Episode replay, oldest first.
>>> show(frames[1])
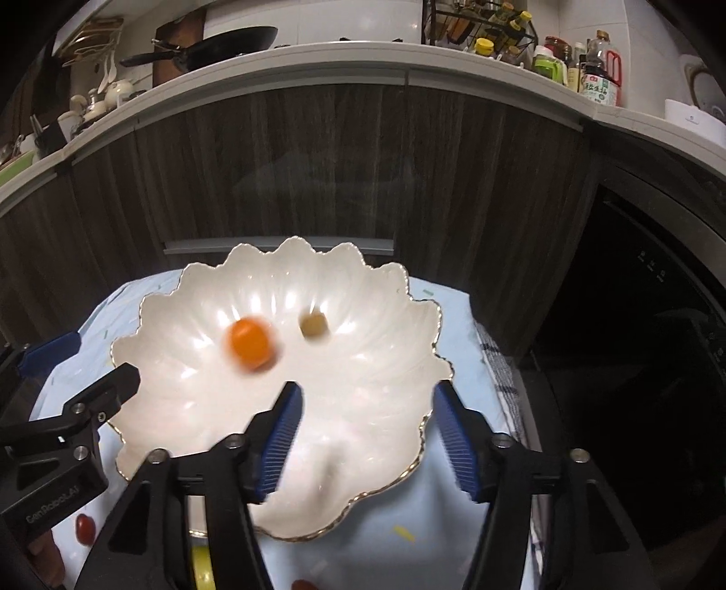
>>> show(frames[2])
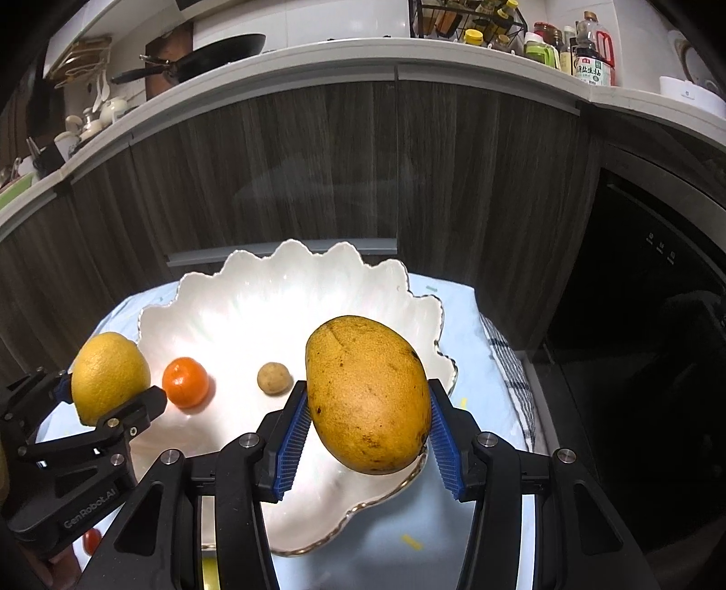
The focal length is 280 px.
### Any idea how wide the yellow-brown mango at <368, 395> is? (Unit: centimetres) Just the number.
4.6

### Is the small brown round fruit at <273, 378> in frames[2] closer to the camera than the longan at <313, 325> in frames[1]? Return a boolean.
True

